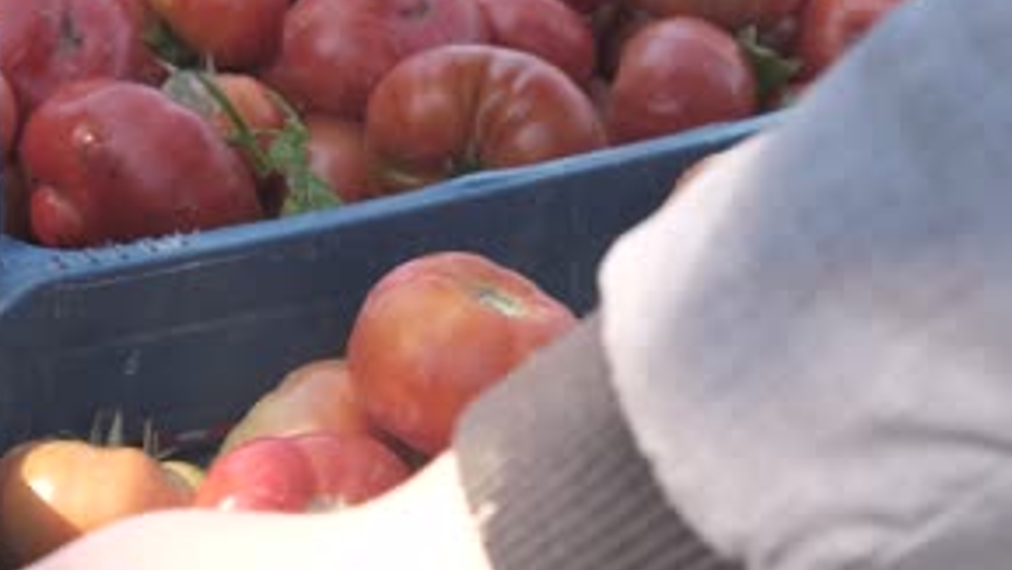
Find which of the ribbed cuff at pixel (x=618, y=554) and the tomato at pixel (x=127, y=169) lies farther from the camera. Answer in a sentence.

The tomato, it's more distant.

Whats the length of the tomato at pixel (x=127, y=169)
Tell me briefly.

3.5 inches end to end.

